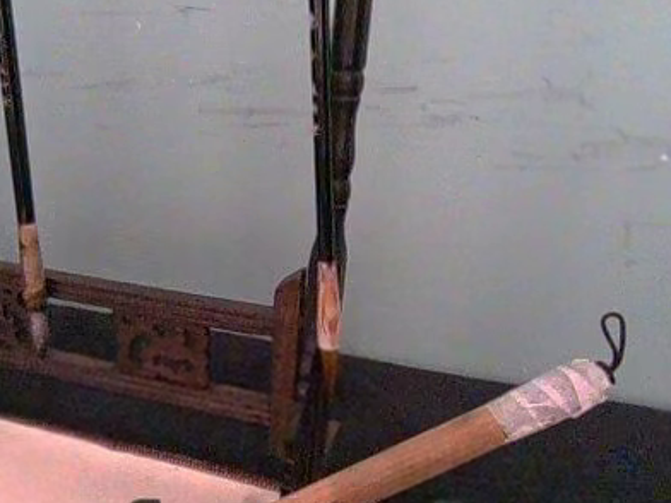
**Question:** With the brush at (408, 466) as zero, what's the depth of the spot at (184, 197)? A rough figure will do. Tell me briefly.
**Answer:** The spot at (184, 197) is farther from the camera than the brush at (408, 466) by 27 centimeters.

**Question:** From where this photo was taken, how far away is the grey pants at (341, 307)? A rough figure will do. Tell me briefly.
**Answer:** The camera can't see the grey pants from here.

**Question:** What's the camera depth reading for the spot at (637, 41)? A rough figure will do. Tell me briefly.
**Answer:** The spot at (637, 41) has a depth from the camera of 38 centimeters.

